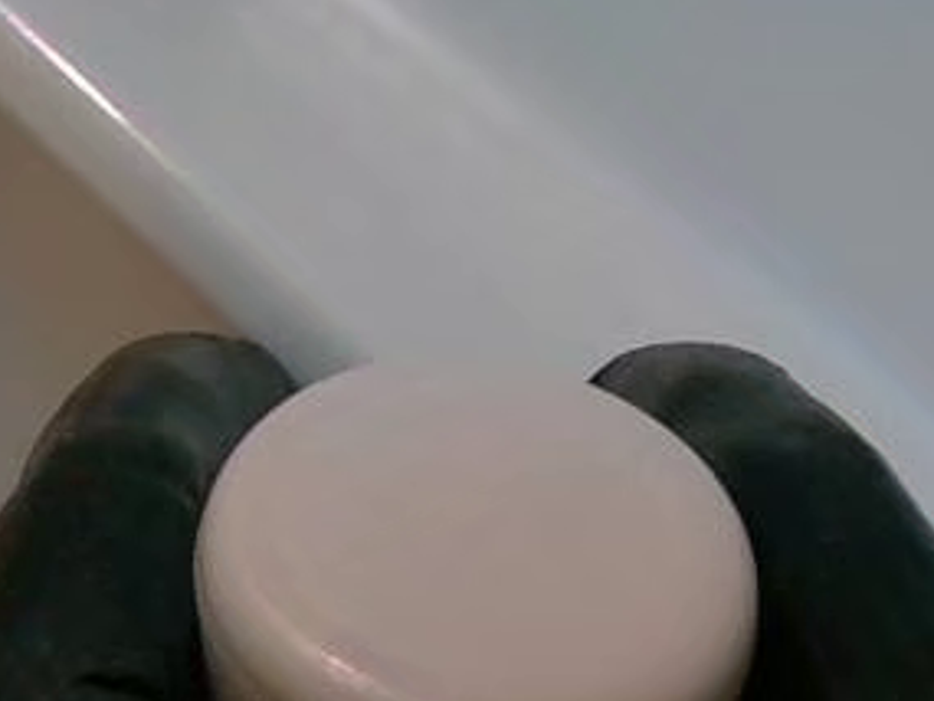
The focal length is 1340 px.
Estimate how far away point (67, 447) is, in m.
0.075
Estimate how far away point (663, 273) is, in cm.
14.3
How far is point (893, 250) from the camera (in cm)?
13.3
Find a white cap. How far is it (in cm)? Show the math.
Location: (476, 587)
Endpoints: (208, 652), (738, 683)
Apparent size = √((738 - 208)² + (683 - 652)²) = 531 px
True size ≈ 2.6 cm
Distance = focal length · true size / apparent size = 1340 · 2.6 / 531 = 6.6 cm
